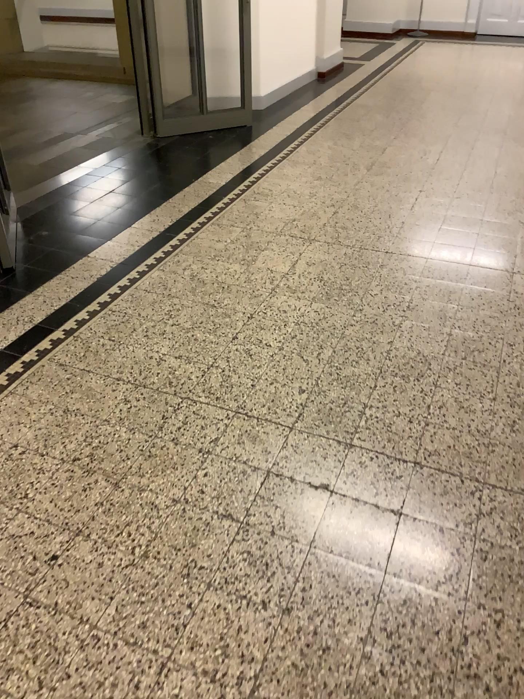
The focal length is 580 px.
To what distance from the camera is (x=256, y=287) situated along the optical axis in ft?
8.91

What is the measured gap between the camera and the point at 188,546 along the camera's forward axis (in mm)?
1561

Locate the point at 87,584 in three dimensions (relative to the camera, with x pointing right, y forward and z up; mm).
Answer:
(-438, 1468, -612)

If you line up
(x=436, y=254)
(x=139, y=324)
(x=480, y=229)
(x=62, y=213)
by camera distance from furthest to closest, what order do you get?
(x=62, y=213)
(x=480, y=229)
(x=436, y=254)
(x=139, y=324)

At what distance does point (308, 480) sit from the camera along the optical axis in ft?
5.72

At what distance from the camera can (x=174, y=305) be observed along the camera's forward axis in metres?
2.59

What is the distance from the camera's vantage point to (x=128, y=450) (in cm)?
185

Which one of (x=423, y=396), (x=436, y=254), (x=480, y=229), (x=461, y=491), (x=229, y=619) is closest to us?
(x=229, y=619)

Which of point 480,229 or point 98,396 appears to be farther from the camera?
point 480,229

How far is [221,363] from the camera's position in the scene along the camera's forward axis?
7.31 feet

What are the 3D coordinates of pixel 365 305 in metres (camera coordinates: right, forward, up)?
(0.46, 2.56, 0.16)

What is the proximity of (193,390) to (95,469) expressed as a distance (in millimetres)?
462

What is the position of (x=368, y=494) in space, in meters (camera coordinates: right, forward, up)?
(0.31, 1.70, -0.44)

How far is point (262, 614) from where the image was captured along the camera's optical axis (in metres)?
1.40

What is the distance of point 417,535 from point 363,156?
3.37 m

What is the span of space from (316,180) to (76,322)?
2.08 meters

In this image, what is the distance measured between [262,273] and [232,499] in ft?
4.57

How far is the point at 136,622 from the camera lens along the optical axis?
1.39 meters

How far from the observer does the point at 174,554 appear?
1.54 m

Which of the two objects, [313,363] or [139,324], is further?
[139,324]

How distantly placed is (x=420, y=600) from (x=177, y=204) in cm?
273

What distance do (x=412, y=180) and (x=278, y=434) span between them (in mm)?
2590

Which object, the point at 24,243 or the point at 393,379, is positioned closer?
the point at 393,379
